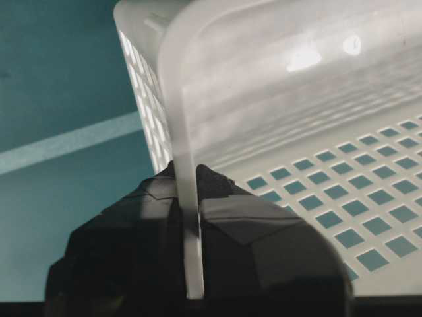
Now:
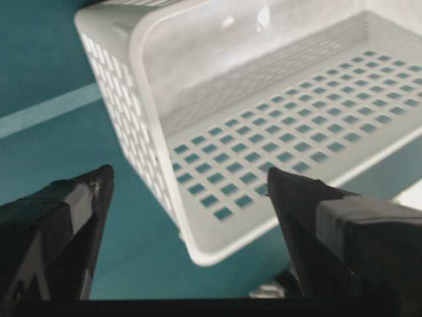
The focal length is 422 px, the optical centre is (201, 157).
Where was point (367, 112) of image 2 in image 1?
out of view
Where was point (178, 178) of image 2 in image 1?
hidden
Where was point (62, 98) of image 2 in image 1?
[91, 127]
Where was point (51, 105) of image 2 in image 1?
[78, 135]
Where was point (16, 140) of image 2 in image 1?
[37, 172]
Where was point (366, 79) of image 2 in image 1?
out of view
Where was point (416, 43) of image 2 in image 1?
out of view
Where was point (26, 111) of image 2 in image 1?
[50, 140]
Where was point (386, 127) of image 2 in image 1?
out of view
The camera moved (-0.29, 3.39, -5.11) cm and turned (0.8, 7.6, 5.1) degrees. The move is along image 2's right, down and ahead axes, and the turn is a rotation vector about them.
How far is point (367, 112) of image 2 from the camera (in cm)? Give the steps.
Same point in image 1: out of view, so can't triangulate
Estimated depth ≈ 31.6 cm
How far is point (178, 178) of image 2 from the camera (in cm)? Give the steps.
Same point in image 1: hidden, so can't triangulate
Estimated depth ≈ 30.0 cm
